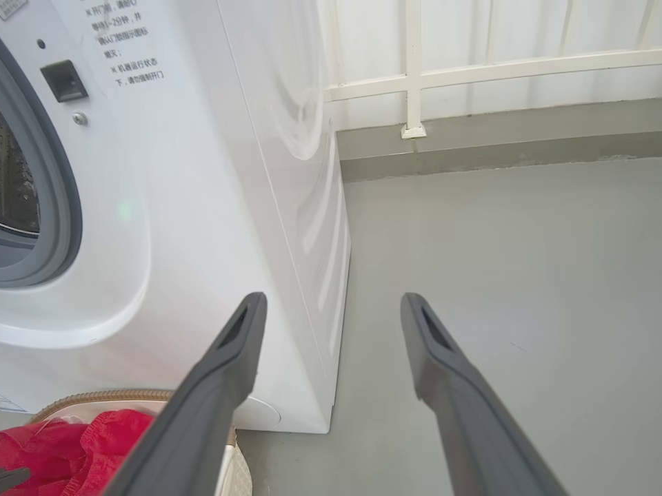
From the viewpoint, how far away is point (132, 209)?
0.797 feet

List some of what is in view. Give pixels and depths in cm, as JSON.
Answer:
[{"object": "raised grey kerb", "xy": [536, 141], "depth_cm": 86.3}, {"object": "white railing", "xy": [502, 68], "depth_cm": 85.1}]

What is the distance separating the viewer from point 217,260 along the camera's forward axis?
0.800 feet

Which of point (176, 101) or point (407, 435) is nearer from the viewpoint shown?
point (176, 101)

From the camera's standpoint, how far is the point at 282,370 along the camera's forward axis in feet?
1.085

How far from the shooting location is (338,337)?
49.9cm

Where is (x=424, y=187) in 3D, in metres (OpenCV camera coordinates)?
(0.244, -0.160, 0.894)

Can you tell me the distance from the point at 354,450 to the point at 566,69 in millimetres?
994

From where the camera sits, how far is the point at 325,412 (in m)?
0.398

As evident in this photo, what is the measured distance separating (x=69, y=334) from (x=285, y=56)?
0.366 m

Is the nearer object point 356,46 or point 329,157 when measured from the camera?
point 329,157

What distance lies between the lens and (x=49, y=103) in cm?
20.2

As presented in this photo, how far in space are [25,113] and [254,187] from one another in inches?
6.14

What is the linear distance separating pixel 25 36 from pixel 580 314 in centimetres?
69.8

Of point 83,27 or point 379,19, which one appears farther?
point 379,19

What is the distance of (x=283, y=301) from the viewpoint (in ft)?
0.898

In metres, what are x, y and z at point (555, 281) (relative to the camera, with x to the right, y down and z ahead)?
(0.386, 0.058, 0.587)

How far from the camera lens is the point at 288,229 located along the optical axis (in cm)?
28.7
